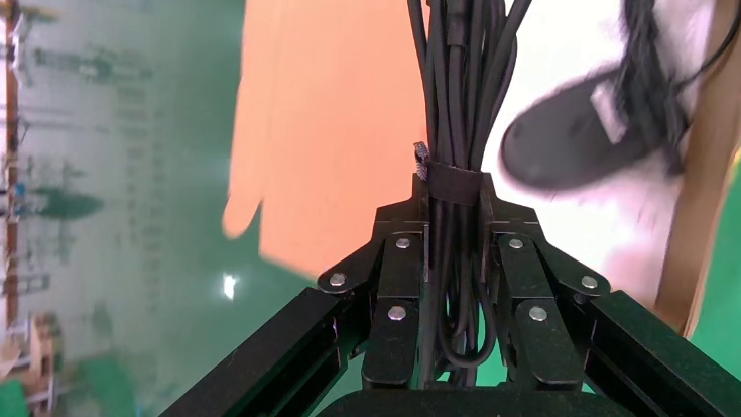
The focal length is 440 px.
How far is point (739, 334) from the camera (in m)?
0.228
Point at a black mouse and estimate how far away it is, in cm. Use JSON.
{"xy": [571, 141], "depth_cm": 26.8}
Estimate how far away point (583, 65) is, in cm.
26.4
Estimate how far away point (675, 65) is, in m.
0.235
